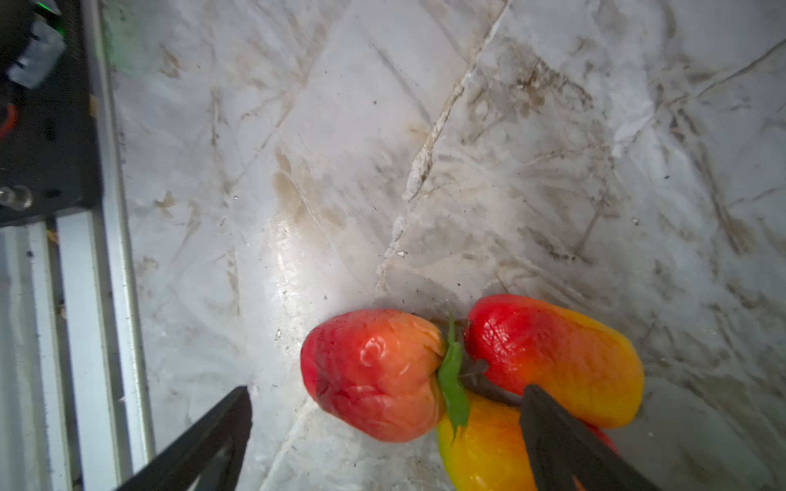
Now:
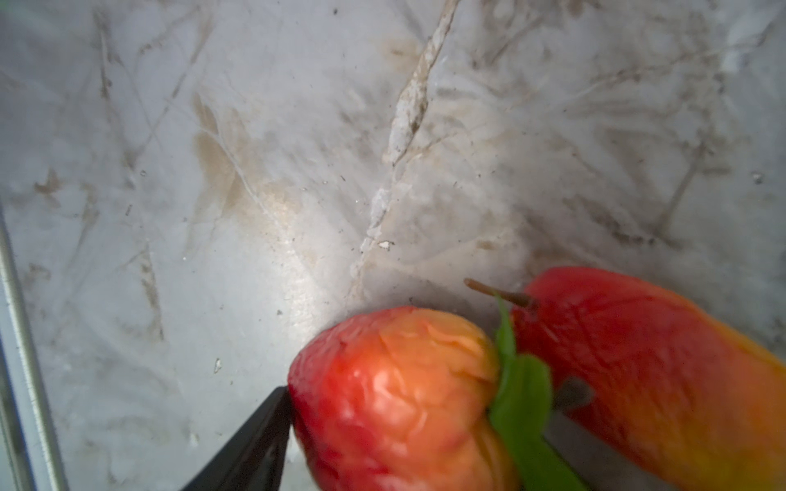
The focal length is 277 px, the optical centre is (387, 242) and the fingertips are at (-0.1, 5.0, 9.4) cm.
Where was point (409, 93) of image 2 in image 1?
[421, 156]
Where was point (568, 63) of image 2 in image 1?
[521, 144]
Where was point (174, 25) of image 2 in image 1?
[266, 102]
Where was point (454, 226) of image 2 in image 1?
[448, 243]
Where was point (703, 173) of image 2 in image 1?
[603, 217]
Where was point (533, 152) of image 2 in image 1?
[499, 198]
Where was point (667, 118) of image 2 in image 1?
[581, 182]
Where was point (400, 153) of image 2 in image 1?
[414, 194]
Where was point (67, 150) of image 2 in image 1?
[182, 179]
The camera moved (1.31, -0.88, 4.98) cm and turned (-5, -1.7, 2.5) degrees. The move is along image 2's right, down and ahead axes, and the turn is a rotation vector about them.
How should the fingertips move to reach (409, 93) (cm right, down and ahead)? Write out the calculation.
Match in image 1: (421, 156)
Lens distortion: small
With the camera's turn undone = (421, 156) rotated by (5, 1.7, -2.5) degrees = (426, 127)
Disparity in y = 127 - 93 = 34 px
Pixels from centre = 127 - 242 = -115 px
Depth = (focal length · move down - pixels from centre · move ahead) / disparity = (277 · (-0.88) - (-115) · 4.98) / 34 = (-243.76 - (-572.7)) / 34 = 328.94 / 34 = 9.7 cm
Right of the camera ≈ 0.8 cm
Down from the camera ≈ -4.9 cm
From the fingertips = (right, down, depth) - fingertips = (0.8, -4.9, 9.7) - (-0.1, 5.0, 9.4) = (0.9, -9.9, 0.3) cm
Between the fingers? no
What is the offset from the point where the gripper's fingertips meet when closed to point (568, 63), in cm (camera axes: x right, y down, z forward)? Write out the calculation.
Match in image 1: (521, 144)
Lens distortion: small
With the camera's turn undone = (521, 144) rotated by (5, 1.7, -2.5) degrees = (531, 108)
Disparity in y = 108 - 63 = 45 px
Pixels from centre = 108 - 242 = -134 px
Depth = (focal length · move down - pixels from centre · move ahead) / disparity = (277 · (-0.88) - (-134) · 4.98) / 45 = (-243.76 - (-667.32)) / 45 = 423.56 / 45 = 9.4 cm
Right of the camera ≈ 6.2 cm
Down from the camera ≈ -5.7 cm
From the fingertips = (right, down, depth) - fingertips = (6.2, -5.7, 9.4) - (-0.1, 5.0, 9.4) = (6.3, -10.7, 0.0) cm
Between the fingers? no
